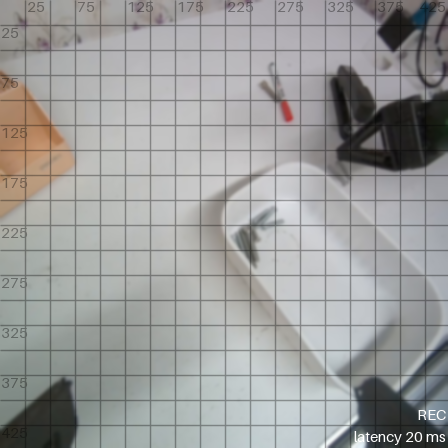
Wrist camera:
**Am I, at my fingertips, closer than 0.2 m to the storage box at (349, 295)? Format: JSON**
{"result": false}

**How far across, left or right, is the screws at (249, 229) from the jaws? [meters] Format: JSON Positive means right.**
{"right_m": 0.040}

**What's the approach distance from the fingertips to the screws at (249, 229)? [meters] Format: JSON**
{"result_m": 0.292}

